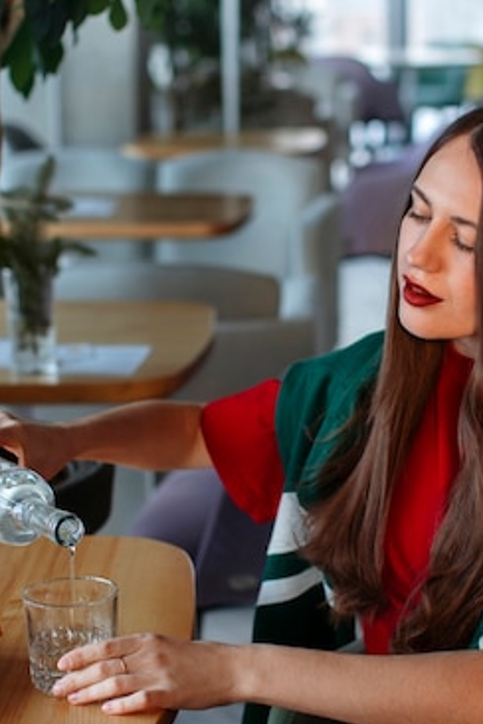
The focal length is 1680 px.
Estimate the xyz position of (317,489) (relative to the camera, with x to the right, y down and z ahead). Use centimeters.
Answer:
(9, 14, 189)

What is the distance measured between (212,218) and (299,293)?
0.59 metres

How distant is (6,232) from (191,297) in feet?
4.16

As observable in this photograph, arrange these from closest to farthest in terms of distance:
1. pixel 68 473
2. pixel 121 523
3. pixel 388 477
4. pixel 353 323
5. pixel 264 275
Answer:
1. pixel 388 477
2. pixel 68 473
3. pixel 121 523
4. pixel 264 275
5. pixel 353 323

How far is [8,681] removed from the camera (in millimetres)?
1521

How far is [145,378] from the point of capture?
9.21 feet

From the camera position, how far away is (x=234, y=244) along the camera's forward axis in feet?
18.3

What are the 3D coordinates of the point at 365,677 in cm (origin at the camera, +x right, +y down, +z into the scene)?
(12, 29, 156)

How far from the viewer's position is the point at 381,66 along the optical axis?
13.7 meters

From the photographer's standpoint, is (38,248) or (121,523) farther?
(121,523)

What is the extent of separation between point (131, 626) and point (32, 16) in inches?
39.2

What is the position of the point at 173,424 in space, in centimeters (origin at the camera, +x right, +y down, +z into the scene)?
(-8, 8, 204)

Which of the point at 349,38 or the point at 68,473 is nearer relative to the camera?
the point at 68,473

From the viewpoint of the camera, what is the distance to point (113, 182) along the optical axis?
19.3 ft

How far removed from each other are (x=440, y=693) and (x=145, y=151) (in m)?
5.45

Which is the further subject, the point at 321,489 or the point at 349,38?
the point at 349,38

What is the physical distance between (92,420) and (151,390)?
788 mm

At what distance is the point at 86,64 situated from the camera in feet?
24.1

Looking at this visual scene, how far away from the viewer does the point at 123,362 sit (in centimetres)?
294

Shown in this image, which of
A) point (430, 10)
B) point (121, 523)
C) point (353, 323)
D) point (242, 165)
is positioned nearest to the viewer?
point (121, 523)

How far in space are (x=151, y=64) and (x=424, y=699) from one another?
7260 mm

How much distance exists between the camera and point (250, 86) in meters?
8.77

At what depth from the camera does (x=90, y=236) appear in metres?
4.68
